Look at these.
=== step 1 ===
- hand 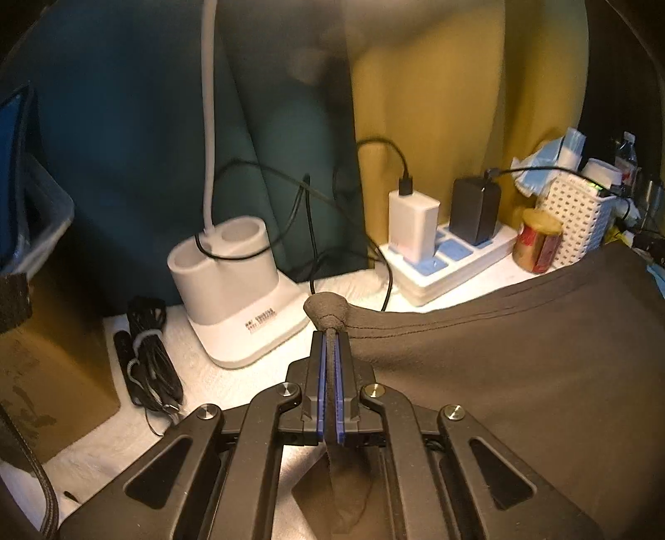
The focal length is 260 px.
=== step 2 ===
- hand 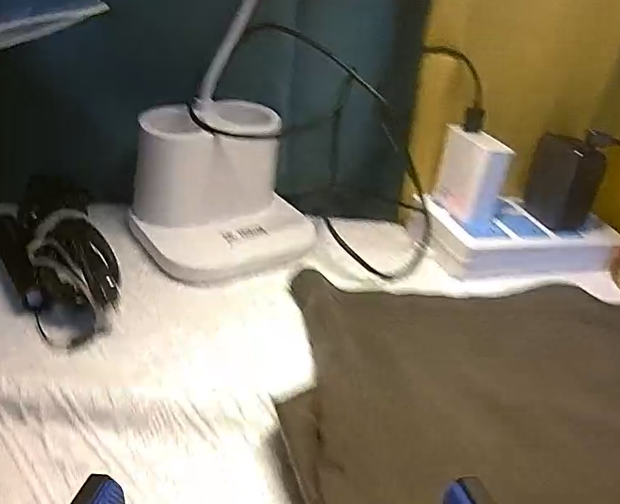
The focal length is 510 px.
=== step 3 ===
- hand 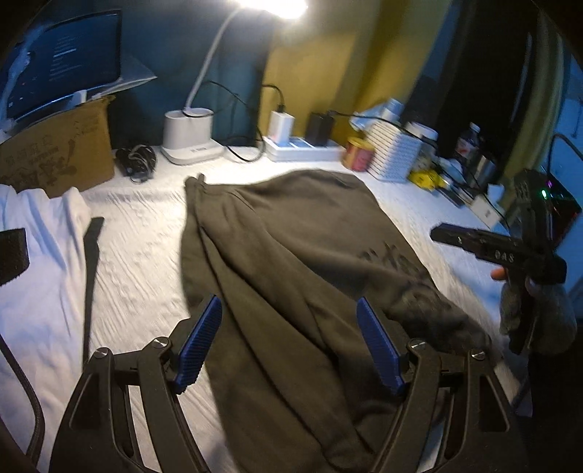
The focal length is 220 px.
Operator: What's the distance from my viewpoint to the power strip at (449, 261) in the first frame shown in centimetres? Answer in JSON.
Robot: {"result_cm": 22.7}
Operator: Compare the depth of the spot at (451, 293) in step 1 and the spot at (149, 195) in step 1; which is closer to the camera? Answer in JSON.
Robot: {"result": "spot at (149, 195) in step 1"}
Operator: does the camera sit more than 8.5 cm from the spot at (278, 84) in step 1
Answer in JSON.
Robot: {"result": true}
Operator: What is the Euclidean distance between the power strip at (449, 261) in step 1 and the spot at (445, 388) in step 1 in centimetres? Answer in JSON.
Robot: {"result_cm": 12.7}
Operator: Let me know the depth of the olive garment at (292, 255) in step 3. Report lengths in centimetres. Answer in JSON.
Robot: {"result_cm": 20.5}
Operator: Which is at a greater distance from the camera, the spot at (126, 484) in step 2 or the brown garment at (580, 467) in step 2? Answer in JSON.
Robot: {"result": "brown garment at (580, 467) in step 2"}
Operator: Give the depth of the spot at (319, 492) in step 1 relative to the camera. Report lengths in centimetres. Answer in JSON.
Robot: {"result_cm": 10.3}
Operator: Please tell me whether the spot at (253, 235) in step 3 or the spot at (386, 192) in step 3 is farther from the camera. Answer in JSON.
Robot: {"result": "spot at (386, 192) in step 3"}
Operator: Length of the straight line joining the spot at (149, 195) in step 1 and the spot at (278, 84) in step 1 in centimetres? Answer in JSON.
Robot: {"result_cm": 12.9}
